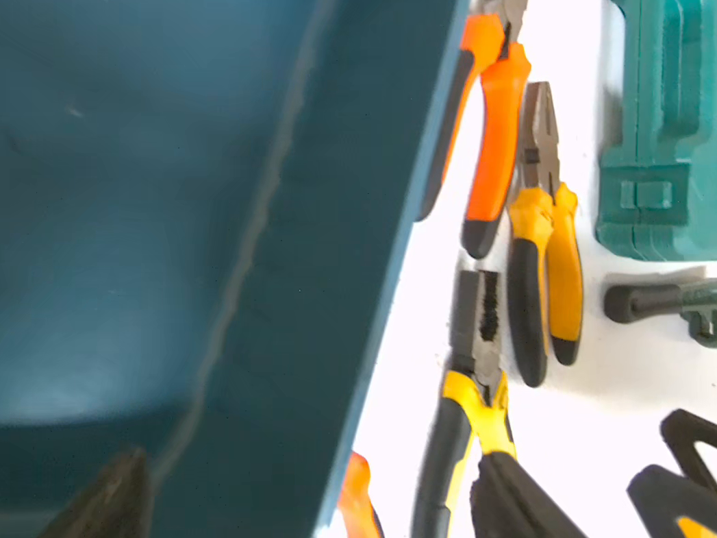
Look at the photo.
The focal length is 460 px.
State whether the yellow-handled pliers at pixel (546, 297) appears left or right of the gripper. It's right for the yellow-handled pliers at pixel (546, 297).
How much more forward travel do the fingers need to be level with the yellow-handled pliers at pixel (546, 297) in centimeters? Estimated 16.0 cm.
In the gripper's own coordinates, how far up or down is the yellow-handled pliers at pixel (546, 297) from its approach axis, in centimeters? You'd move 7.7 cm down.
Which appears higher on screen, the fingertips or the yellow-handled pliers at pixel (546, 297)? The yellow-handled pliers at pixel (546, 297) is higher in the picture.
